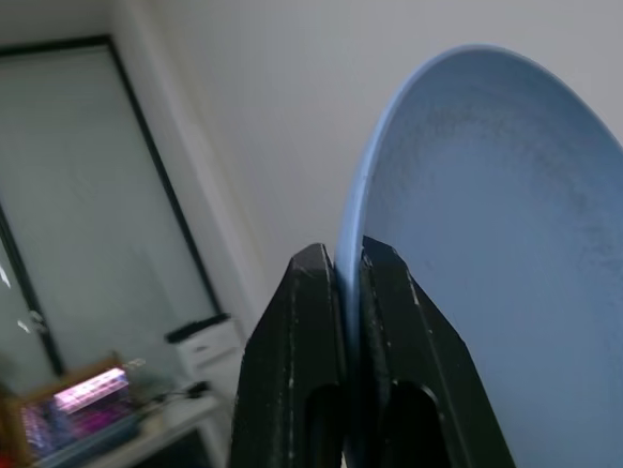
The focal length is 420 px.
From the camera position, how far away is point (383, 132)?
9.5 centimetres

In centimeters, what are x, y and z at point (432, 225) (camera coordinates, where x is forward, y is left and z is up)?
(13.3, -3.8, 0.3)

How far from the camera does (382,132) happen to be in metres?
0.10

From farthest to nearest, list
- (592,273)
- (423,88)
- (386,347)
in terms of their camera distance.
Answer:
(592,273)
(423,88)
(386,347)

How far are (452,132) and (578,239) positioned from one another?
85 millimetres

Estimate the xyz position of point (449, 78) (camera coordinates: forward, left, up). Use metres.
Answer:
(0.132, -0.043, 0.048)

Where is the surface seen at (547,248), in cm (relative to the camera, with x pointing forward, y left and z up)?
(16.8, -9.2, -0.6)

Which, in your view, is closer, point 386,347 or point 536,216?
point 386,347

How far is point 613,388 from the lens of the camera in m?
0.16

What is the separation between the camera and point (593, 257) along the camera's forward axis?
0.605ft

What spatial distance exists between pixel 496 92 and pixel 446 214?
51 millimetres

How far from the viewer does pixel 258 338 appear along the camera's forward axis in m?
0.07

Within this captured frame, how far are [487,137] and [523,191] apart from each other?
28 millimetres

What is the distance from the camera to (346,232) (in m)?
0.08

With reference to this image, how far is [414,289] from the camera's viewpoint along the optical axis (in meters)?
0.07

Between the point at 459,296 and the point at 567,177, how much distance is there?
8.7cm

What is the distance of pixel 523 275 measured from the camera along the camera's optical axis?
0.16 metres

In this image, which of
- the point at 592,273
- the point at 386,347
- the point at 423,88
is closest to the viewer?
the point at 386,347

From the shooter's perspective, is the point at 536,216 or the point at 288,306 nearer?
the point at 288,306

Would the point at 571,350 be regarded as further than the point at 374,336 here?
Yes

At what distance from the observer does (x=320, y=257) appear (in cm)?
7.8

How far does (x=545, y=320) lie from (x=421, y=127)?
88mm
